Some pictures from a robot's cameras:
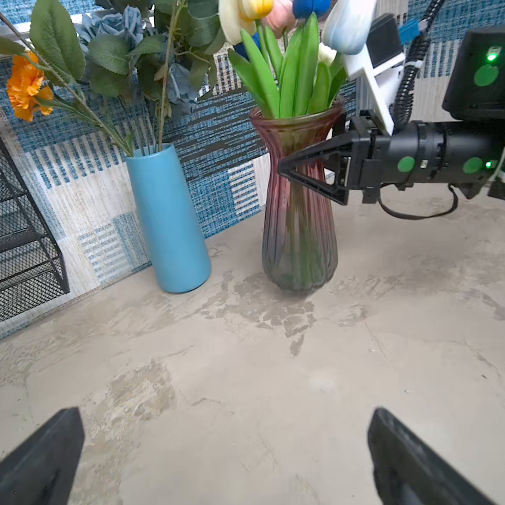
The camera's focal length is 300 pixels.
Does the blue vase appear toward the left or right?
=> left
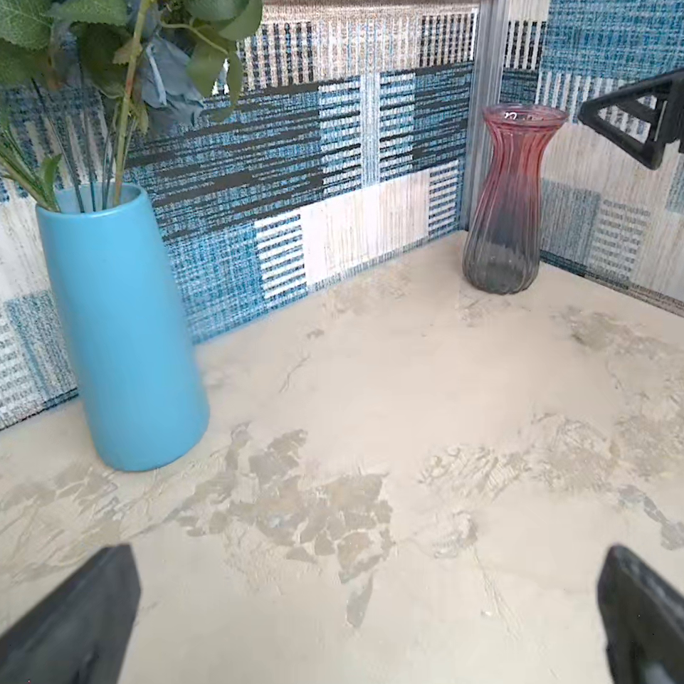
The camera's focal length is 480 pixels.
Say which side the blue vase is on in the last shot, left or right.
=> left
